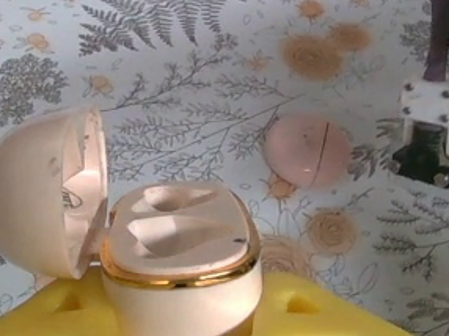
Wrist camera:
Q: Which side should I shove the small round salmon-pink puck at (308, 149) from, left or right, so it slides out of the frame across the more distant side edge?
Options: left | right
A: right
Q: To move the small round salmon-pink puck at (308, 149) toward the middle of the image, do I slide it right or left?
Options: right | left
A: left
